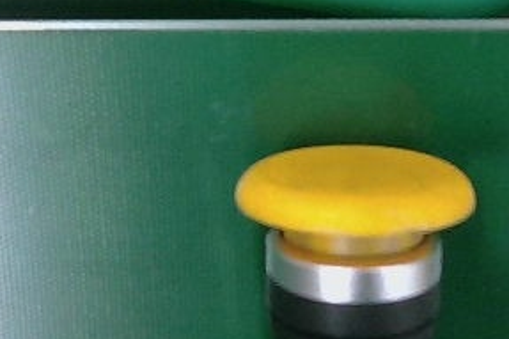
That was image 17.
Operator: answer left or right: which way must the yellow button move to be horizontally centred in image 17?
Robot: Left.
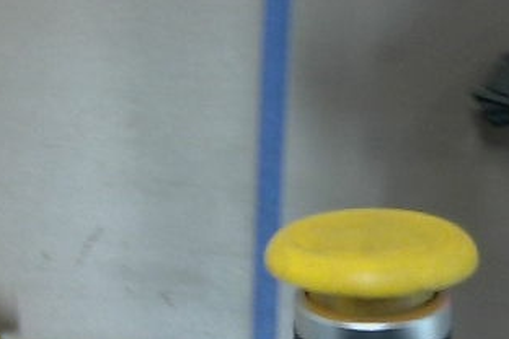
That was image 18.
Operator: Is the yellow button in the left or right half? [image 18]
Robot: Right.
